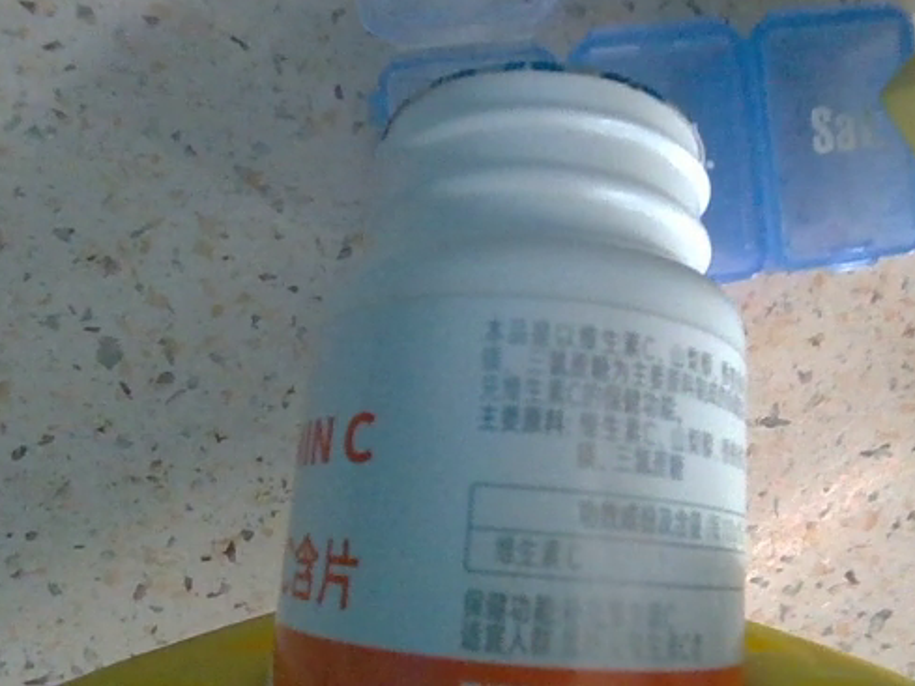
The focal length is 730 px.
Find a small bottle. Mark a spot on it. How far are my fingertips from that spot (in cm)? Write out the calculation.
Where the fingertips would meet: at (492, 649), depth ≈ 9.3 cm
Small bottle: at (513, 599), depth ≈ 5.1 cm
Forward = object depth - fingertip depth = 5.1 - 9.3 = -4.2 cm
Right of the fingertips ≈ 0.1 cm
Down from the fingertips ≈ -1.9 cm
Distance = √(forward² + right² + down²) = √((-4.2)² + 0.1² + (-1.9)²) = 4.6 cm
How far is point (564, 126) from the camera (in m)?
0.064
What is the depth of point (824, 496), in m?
0.143
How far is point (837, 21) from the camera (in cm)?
11.1
